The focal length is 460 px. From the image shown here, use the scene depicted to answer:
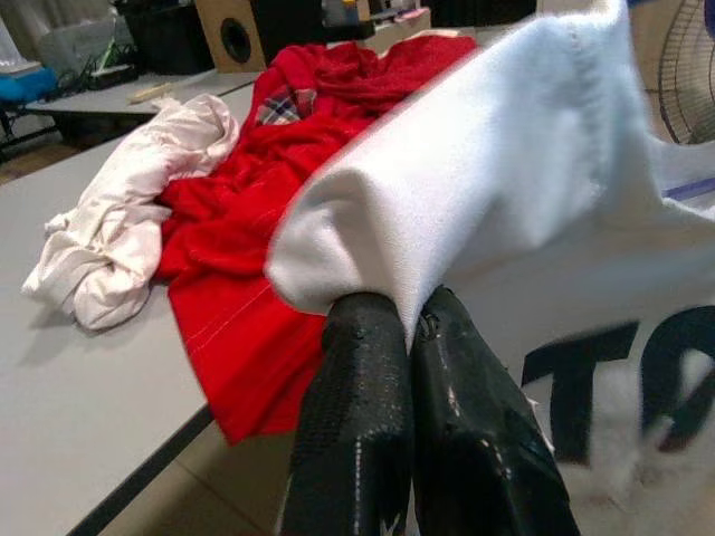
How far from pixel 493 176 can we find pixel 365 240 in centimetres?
3.0

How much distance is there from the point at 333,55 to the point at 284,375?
0.446m

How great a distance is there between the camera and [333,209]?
8.6cm

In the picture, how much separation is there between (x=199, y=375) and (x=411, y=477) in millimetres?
282

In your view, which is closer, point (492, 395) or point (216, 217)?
point (492, 395)

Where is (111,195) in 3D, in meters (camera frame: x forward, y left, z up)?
(0.445, 0.248, 0.072)

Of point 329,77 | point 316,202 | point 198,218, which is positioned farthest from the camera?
point 329,77

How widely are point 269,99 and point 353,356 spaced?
56.8cm

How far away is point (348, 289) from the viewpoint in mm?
82

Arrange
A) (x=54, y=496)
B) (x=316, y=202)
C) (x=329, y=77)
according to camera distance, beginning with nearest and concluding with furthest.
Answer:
(x=316, y=202) → (x=54, y=496) → (x=329, y=77)

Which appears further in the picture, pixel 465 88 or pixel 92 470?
pixel 92 470

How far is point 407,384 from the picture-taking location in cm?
6.3

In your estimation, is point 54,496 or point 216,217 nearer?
point 54,496

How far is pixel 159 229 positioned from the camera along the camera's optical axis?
1.467 feet

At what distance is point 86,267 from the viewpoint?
1.275ft

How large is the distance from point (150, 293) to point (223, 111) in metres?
0.291

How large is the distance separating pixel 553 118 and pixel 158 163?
0.489m

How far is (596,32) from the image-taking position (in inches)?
4.00

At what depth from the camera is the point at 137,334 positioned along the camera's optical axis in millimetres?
363

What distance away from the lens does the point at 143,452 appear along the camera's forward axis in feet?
0.876

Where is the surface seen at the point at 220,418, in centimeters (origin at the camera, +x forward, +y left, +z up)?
(30.0, 9.4, -10.0)

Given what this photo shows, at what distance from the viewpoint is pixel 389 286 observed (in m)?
0.076

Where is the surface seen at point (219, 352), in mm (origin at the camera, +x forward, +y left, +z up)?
(326, 102, -61)
